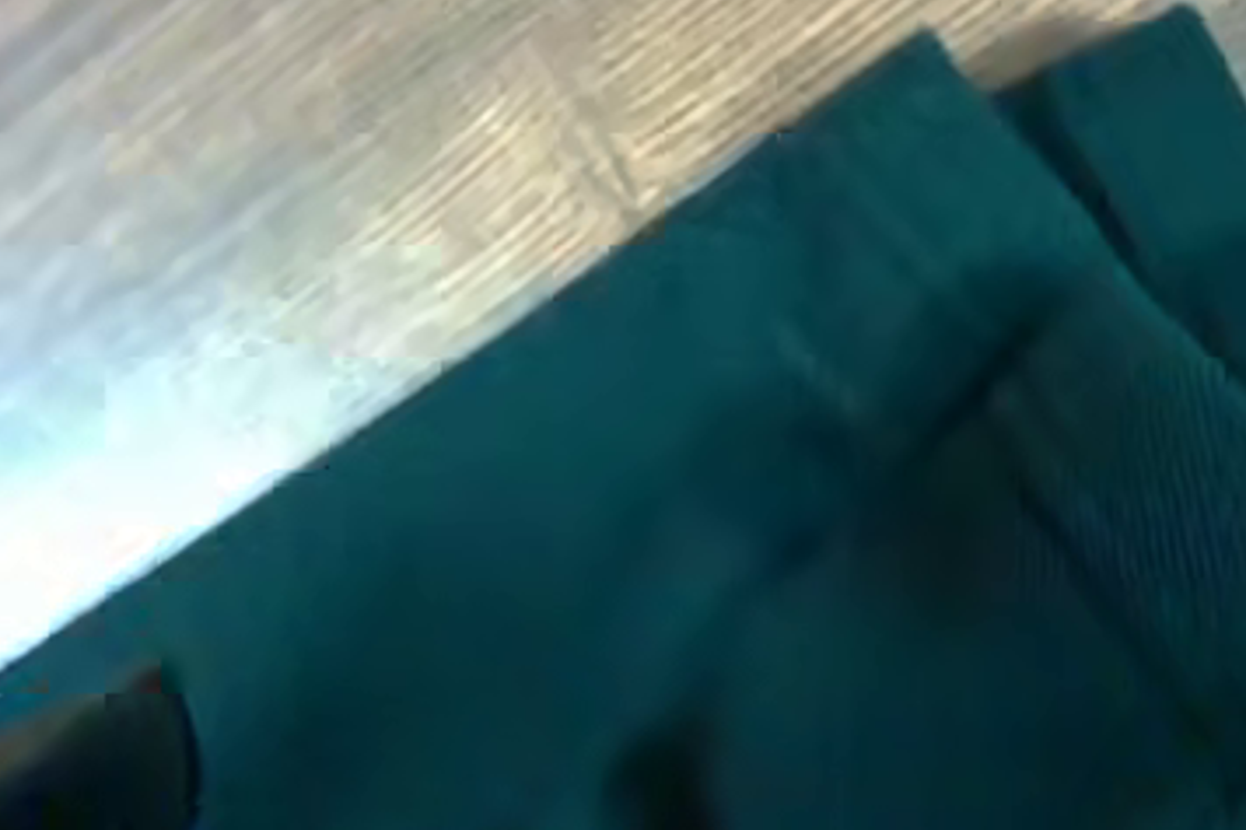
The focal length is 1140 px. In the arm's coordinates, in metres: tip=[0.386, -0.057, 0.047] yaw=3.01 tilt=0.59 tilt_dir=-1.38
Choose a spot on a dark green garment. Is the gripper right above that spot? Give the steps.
Dark green garment: pixel (796, 618)
Where the gripper would land: (849, 637)
Gap right in the image ≈ -0.007 m
Gap up in the image ≈ 0.002 m
Image right, in the arm's axes = (cos(yaw), sin(yaw)) = (cos(3.01), sin(3.01)) = (-0.991, 0.131)
Image up, in the arm's axes = (-sin(yaw), cos(yaw)) = (-0.131, -0.991)
Move = gap right × image right + gap up × image up = -0.007 × (-0.991, 0.131) + 0.002 × (-0.131, -0.991) = (0.007, -0.003) m
Goal = tip + move = (0.386, -0.057) + (0.007, -0.003) = (0.393, -0.060) m
Length of the move = √(0.007² + (-0.003)²) = 0.008 m
Lined up (within 0.02 m)? 0.008 < 0.02, so yes
